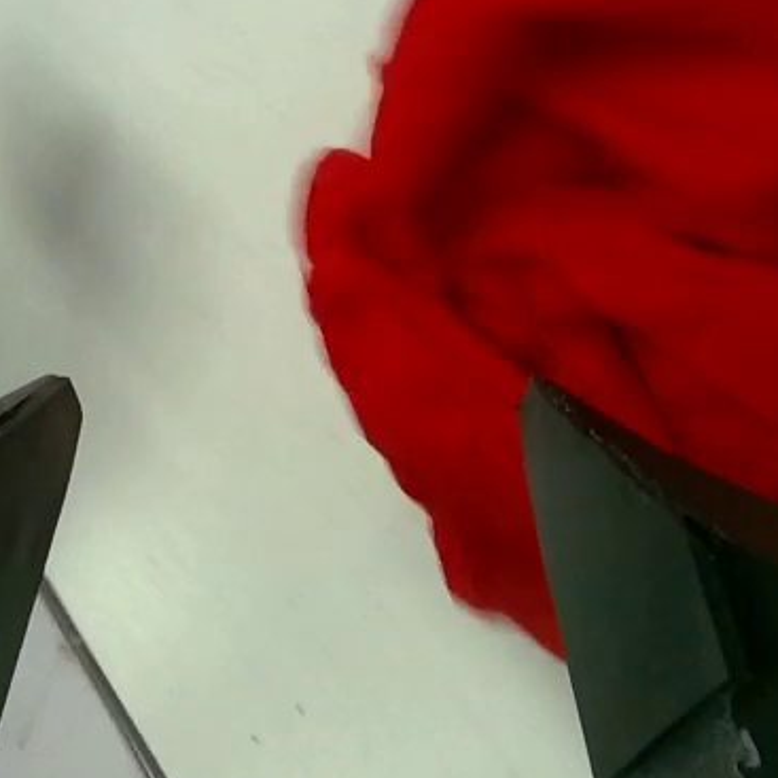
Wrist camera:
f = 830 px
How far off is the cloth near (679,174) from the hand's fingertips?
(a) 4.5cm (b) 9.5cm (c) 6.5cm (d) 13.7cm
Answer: (b) 9.5cm
